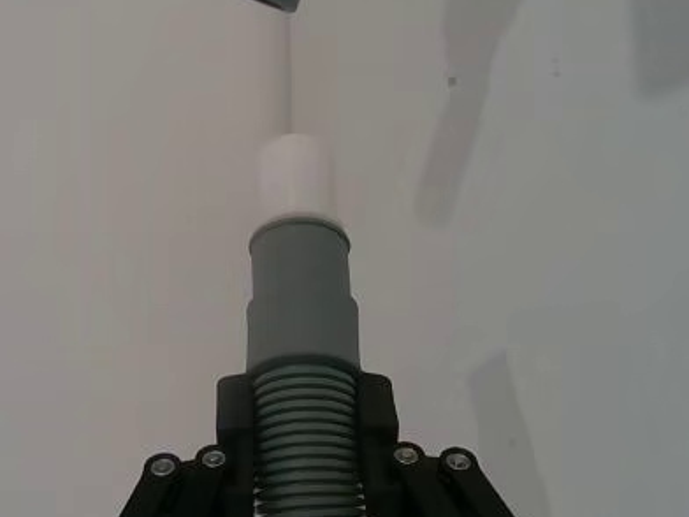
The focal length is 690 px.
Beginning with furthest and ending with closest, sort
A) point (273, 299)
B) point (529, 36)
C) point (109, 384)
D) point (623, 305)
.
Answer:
point (109, 384), point (529, 36), point (623, 305), point (273, 299)

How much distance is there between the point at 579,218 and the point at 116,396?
0.251m

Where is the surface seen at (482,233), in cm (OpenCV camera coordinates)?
(5.3, -0.9, 27.7)

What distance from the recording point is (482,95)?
11.49 inches

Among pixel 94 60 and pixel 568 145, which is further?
pixel 94 60

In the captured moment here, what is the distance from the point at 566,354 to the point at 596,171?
6.1 cm

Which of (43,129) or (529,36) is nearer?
(529,36)

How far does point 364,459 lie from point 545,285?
12.3 cm

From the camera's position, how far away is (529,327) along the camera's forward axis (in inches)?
9.78

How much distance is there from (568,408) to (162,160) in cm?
27.0

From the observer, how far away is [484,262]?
273 millimetres

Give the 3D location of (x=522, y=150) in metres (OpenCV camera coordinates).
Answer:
(0.066, -0.040, 0.268)

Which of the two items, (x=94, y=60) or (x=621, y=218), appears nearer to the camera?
(x=621, y=218)

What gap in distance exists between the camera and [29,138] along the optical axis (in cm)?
40.0

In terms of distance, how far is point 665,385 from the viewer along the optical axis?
0.205m

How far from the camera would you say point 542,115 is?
0.868ft

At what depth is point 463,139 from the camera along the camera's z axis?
0.296 m

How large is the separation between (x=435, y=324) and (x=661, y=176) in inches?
4.04

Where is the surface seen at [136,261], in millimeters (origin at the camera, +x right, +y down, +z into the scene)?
(-118, 1, 384)

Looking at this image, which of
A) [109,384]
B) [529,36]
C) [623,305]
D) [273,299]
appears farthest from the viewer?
[109,384]

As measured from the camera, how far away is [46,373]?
0.364 metres

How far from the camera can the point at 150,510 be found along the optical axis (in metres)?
0.131

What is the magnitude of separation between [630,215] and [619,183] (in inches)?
0.47
